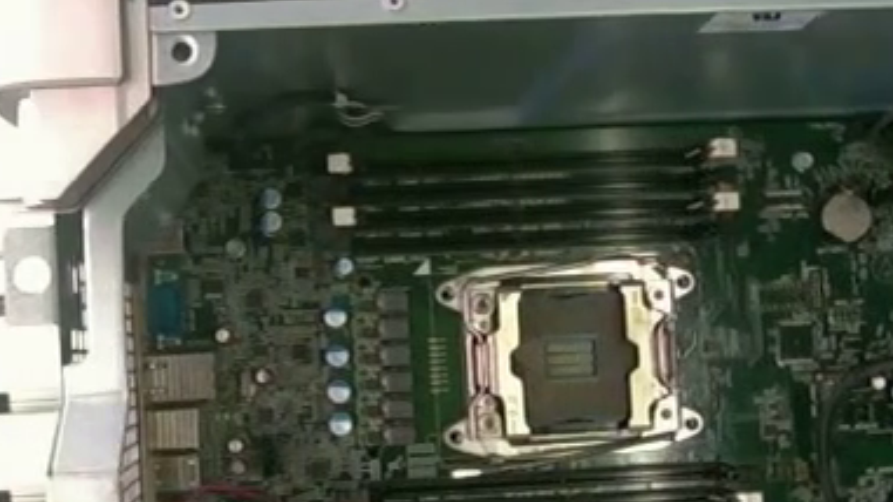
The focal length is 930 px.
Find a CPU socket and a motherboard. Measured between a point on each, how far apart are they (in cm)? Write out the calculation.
CPU socket: pixel (568, 341), depth ≈ 36.3 cm
Motherboard: pixel (484, 388), depth ≈ 35.9 cm
Difference in the image plane ≈ 3.8 cm
Depth difference = 36.3 - 35.9 = 0.4 cm
Distance = sqrt(difference in the image plane^2 + depth difference^2) = sqrt(3.8^2 + 0.4^2) = 3.8 cm
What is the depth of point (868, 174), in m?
0.371
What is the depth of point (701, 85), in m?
0.319
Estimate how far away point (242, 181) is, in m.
0.364
